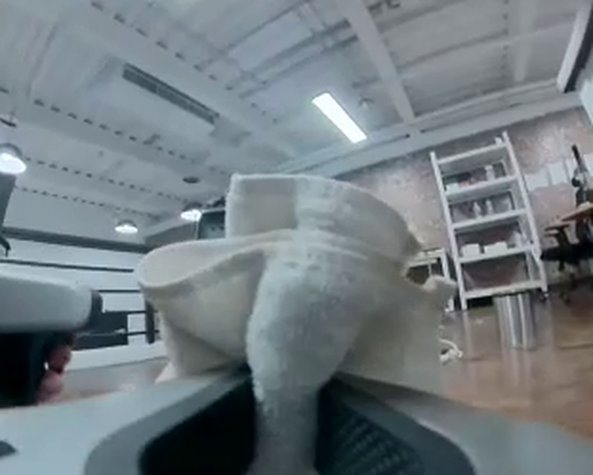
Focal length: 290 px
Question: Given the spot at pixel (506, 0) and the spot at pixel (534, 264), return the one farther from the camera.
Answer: The spot at pixel (534, 264) sits farther back.

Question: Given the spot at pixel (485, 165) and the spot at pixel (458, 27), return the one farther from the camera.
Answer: The spot at pixel (485, 165) sits farther back.

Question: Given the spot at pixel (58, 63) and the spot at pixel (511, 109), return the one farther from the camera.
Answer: The spot at pixel (511, 109) sits farther back.

